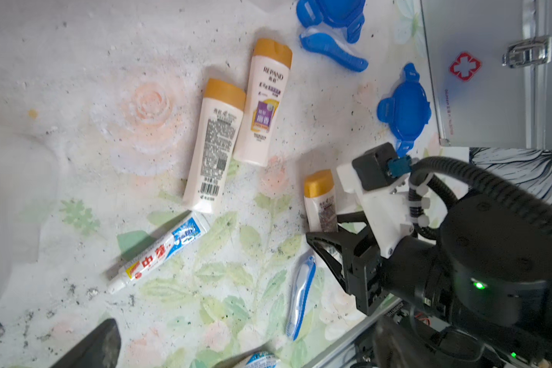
Which vertical adjustment, up or down in the camera picture, aims the jaws straight at the small white toothpaste tube near (259,364)? down
Which vertical adjustment, up or down in the camera picture, aims the jaws straight at the bottle near (272,55)? up
Which vertical adjustment, up or down in the camera picture, aims the jaws straight at the blue lid near (333,2)? up
remaining fingertip advance to the bottle near (272,55)? Report lengths in millimeters. Leave out the unit. 227
Is the small white toothpaste tube near (259,364) on the gripper's right or left side? right
Is the small white toothpaste tube near (259,364) beyond where the jaws end up after a 60 mm advance along their pointing direction? Write 1 for yes and 0 for no. 1
How far does the bottle near (272,55) sit to either side of the jaws? Report lengths in millimeters. 22 to the right
